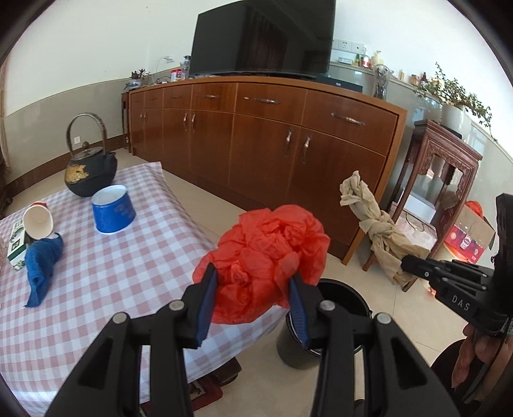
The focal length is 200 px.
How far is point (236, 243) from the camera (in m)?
0.113
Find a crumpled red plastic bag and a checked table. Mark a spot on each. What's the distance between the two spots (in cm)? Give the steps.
Crumpled red plastic bag: at (266, 257), depth ≈ 10.3 cm
Checked table: at (112, 257), depth ≈ 22.5 cm
Gap across the image ≈ 20.8 cm
Depth gap = 22.5 − 10.3 = 12.2 cm
Straight-line distance = √(gap across the image² + depth gap²) = √(20.8² + 12.2²) = 24.1 cm
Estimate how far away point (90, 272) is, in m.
0.194
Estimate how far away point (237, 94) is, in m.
0.861
